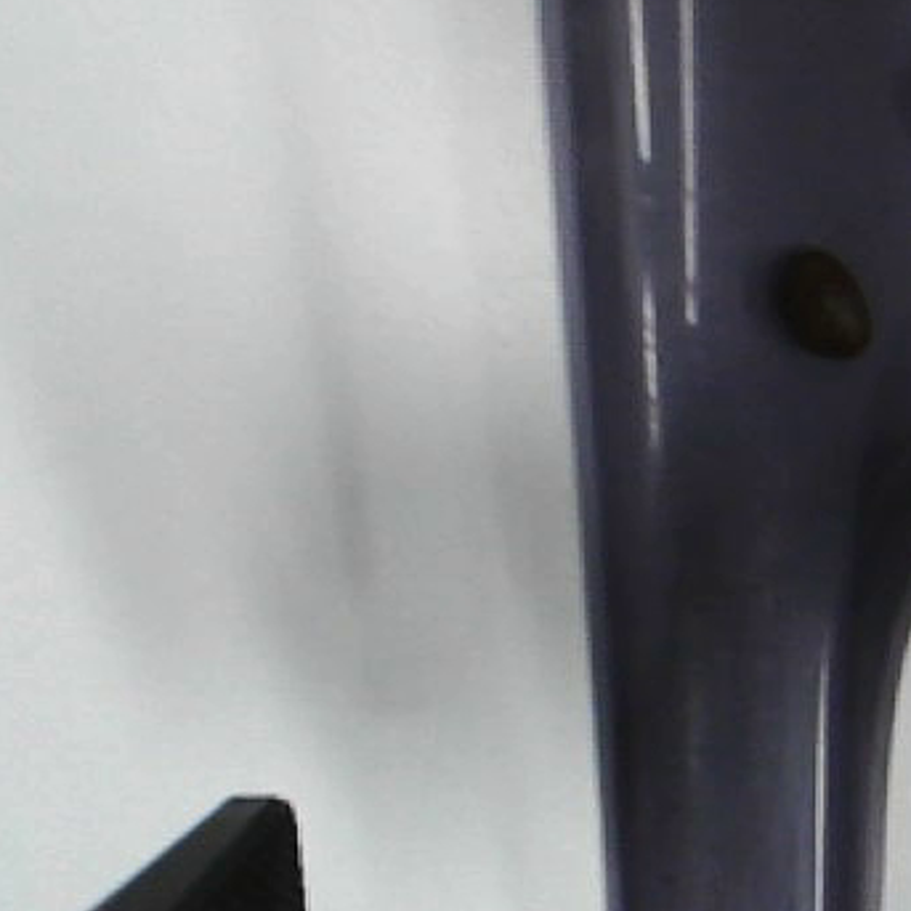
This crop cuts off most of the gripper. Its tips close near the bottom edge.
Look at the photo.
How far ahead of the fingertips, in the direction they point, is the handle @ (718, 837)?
0.026 m
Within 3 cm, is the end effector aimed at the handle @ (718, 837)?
yes
